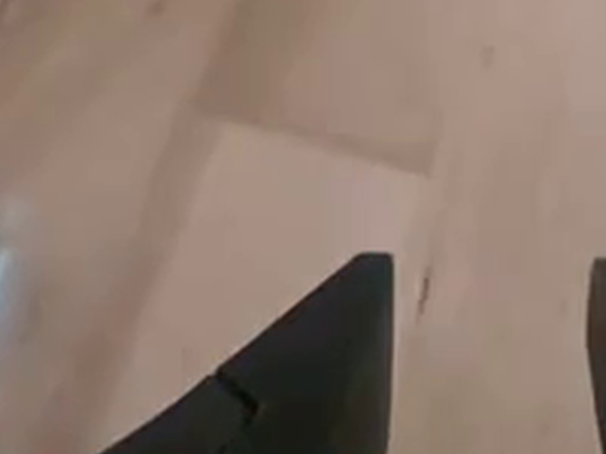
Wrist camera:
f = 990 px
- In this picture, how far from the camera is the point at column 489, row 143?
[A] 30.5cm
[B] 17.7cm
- [B] 17.7cm
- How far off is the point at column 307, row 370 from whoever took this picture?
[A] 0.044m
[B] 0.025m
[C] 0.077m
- [C] 0.077m
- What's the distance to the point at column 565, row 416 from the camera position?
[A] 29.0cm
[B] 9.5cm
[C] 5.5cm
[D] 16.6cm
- [D] 16.6cm
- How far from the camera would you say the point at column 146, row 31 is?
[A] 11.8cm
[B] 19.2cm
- [B] 19.2cm
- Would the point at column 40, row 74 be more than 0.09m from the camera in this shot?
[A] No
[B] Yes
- [B] Yes
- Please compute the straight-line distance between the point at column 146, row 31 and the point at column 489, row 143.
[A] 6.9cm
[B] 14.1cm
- [A] 6.9cm
